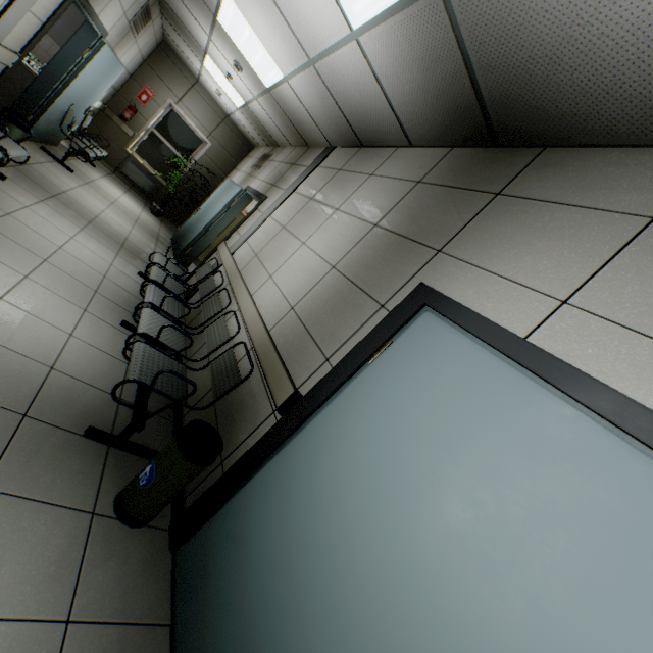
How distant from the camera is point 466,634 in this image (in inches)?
38.2

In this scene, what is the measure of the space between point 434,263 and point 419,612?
1.65 m

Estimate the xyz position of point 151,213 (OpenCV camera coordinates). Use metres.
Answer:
(-4.56, -2.94, 8.52)

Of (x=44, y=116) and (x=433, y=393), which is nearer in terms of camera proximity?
(x=433, y=393)

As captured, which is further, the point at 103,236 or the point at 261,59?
the point at 103,236

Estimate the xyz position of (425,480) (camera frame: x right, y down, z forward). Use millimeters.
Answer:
(393, 607, 1290)

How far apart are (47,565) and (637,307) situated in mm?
2658

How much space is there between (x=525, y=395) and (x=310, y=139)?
5.15 meters

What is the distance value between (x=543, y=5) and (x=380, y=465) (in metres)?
2.13

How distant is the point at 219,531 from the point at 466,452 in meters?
1.42

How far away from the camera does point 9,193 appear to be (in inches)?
146

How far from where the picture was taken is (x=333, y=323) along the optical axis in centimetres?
228

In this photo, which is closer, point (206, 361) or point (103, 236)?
point (206, 361)

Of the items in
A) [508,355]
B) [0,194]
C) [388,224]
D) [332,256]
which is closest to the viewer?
[508,355]

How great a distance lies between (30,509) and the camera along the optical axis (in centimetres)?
157

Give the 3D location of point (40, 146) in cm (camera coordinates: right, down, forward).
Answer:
(-505, -318, 576)

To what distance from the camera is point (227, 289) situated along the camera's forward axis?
3.84 metres

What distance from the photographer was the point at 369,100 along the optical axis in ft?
9.93

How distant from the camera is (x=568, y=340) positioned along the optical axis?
1.27 meters

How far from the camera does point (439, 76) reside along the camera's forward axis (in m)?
2.17

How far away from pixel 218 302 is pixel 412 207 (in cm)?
232

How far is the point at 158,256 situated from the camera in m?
4.54

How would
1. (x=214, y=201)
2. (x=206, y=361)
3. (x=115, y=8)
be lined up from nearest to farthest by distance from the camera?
(x=206, y=361) → (x=115, y=8) → (x=214, y=201)
